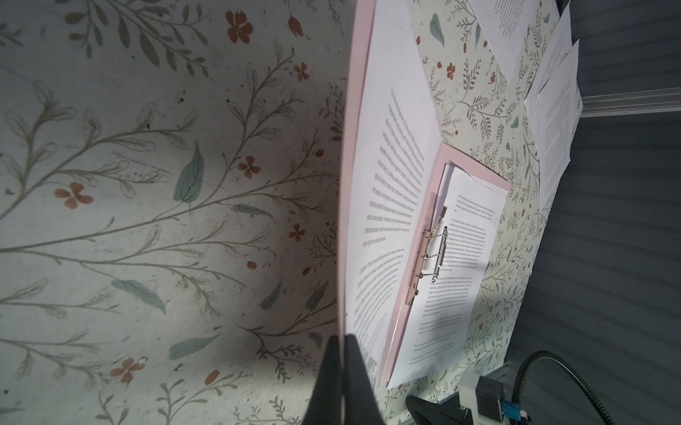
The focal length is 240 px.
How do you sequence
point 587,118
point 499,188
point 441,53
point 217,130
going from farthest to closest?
1. point 587,118
2. point 499,188
3. point 441,53
4. point 217,130

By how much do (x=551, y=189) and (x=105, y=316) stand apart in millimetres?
838

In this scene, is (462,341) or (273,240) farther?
(462,341)

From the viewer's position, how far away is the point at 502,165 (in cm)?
41.5

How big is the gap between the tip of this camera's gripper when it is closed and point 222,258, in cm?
11.3

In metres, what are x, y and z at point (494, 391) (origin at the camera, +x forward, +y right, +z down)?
(0.286, 0.185, 0.201)

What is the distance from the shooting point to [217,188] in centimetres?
15.8

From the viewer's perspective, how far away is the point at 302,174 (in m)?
0.192

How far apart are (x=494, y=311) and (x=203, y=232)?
0.617m

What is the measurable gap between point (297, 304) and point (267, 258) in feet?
0.177

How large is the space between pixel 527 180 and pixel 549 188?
0.544ft

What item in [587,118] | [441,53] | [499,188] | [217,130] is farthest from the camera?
[587,118]

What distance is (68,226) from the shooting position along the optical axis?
121 mm

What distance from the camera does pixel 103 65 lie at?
0.117m

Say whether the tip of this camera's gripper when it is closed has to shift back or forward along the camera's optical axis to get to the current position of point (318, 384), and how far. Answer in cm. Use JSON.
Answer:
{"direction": "back", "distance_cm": 2.4}

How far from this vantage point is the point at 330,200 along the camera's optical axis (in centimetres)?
21.3

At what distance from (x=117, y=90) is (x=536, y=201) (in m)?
0.732

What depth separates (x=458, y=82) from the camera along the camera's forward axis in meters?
0.290

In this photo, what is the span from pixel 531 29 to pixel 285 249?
0.489 meters

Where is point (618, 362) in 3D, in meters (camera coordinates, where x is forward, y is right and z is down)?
(0.564, 0.657, 0.333)

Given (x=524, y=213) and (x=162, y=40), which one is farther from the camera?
(x=524, y=213)

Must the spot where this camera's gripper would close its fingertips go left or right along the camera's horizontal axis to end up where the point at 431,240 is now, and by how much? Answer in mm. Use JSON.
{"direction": "right", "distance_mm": 120}

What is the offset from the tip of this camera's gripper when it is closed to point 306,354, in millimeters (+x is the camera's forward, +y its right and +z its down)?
(139, -33, 79)

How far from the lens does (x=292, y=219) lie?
0.640ft

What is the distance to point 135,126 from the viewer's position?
0.421ft

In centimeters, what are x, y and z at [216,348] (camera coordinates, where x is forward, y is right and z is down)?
(17.9, -9.3, 9.5)

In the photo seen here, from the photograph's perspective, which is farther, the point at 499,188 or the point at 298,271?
the point at 499,188
